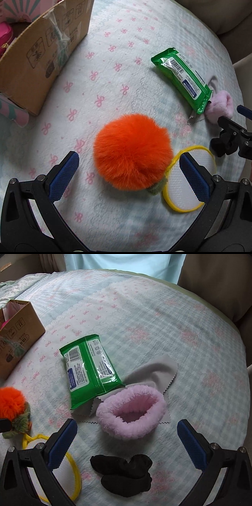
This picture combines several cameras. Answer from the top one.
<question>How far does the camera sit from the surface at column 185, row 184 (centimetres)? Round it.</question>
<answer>14 cm</answer>
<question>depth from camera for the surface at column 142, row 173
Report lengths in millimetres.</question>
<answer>83 mm</answer>
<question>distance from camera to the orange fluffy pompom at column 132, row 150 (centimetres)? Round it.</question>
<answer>8 cm</answer>
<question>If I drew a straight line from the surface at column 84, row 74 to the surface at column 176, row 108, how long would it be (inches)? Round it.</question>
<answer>6 in</answer>
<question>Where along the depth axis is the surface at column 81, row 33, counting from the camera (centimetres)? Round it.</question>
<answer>13 cm</answer>
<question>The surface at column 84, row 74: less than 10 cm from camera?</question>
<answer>no</answer>
